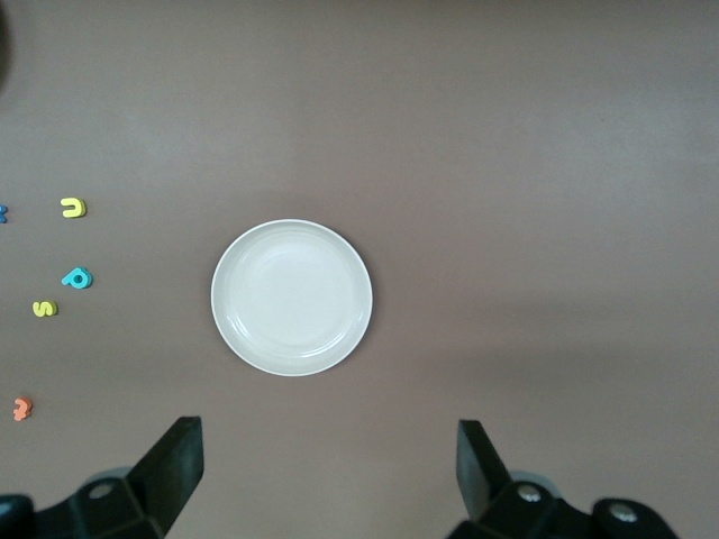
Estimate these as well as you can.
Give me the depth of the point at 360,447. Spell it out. fifty-nine centimetres
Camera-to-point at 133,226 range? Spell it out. fifty-five centimetres
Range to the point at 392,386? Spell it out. fifty-eight centimetres
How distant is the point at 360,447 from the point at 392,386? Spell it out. ten centimetres
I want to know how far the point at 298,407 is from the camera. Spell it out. fifty-eight centimetres
